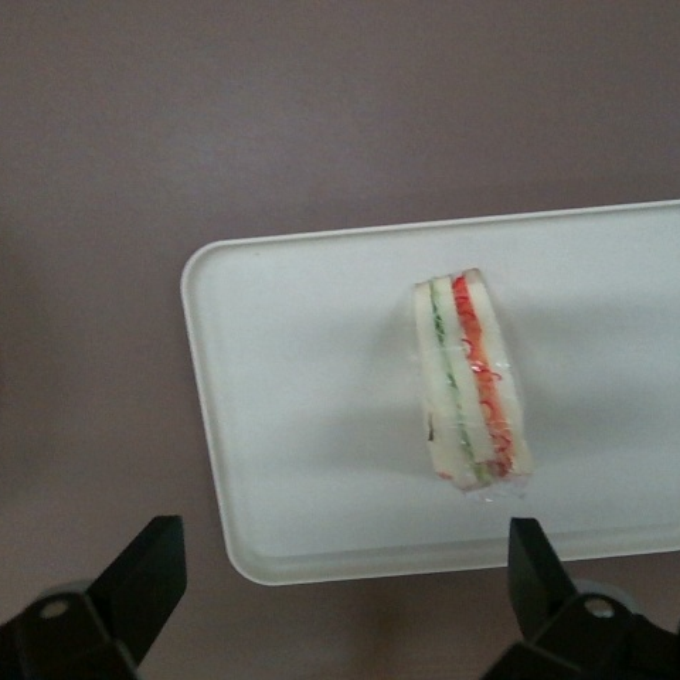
1. To slip past the sandwich without contact, should the gripper travel along the left or right part of the frame?
Left
2. If you wanted to hide one of these under the other, which would go underneath, the sandwich or the cream tray at (303, 369)?
The sandwich
3. Which would need the larger protective sleeve, the sandwich or the cream tray at (303, 369)?
The cream tray
4. Taking max over x of the image's centre point and the sandwich, which would be picked, the centre or the object?
The object
